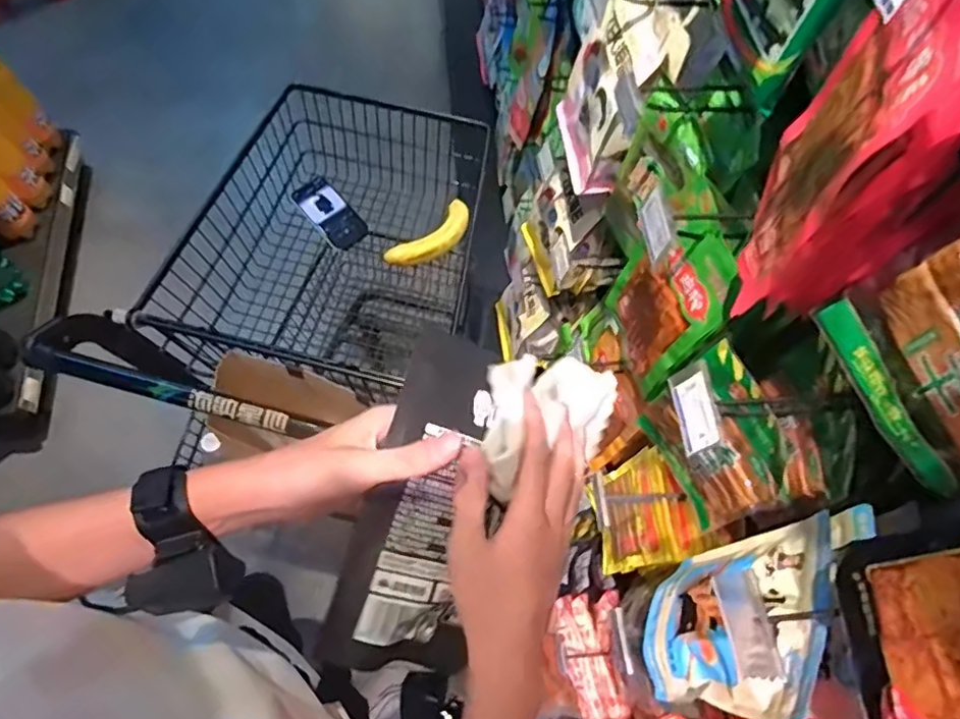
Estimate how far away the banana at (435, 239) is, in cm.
104.7
